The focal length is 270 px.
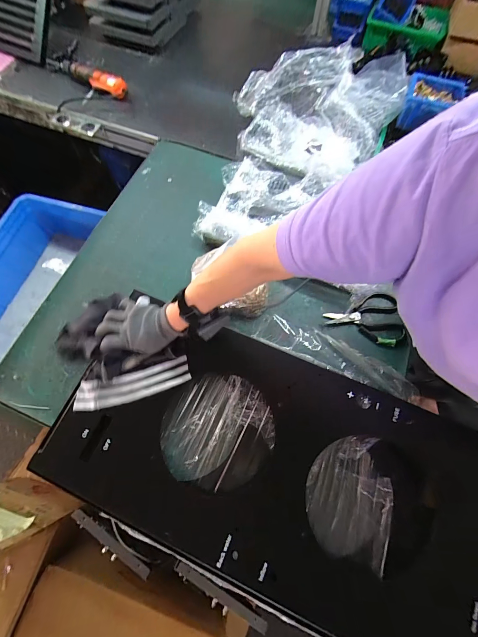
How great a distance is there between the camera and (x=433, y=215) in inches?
7.19

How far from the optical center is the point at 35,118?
37.48 inches

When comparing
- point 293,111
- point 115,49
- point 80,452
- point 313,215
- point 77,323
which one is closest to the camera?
point 313,215

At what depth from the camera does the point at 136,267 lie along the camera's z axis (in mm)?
625

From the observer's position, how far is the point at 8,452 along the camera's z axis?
1.271 m

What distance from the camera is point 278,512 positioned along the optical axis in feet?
1.461

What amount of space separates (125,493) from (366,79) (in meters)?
1.029

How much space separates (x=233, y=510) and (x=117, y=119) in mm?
1071

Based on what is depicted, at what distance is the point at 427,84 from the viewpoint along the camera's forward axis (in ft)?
2.144

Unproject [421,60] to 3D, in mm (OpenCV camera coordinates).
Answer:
(605, -856, 894)

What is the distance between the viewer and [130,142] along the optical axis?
0.871 meters

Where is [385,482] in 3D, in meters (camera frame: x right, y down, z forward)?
(0.249, 0.279, 0.459)

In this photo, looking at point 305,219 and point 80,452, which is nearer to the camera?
point 305,219

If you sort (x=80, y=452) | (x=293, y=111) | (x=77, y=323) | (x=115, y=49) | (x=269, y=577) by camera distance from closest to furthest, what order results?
1. (x=269, y=577)
2. (x=80, y=452)
3. (x=77, y=323)
4. (x=293, y=111)
5. (x=115, y=49)

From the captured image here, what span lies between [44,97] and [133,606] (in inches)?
61.97

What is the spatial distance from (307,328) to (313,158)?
16.50 inches

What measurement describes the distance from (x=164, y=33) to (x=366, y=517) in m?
1.574

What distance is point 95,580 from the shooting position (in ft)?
2.582

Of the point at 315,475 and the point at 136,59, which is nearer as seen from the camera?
the point at 315,475

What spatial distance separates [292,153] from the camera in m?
0.734

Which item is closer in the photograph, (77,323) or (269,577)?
(269,577)

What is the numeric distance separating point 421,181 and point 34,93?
1253 millimetres

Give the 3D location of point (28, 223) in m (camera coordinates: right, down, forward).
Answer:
(-0.822, -0.371, 1.054)
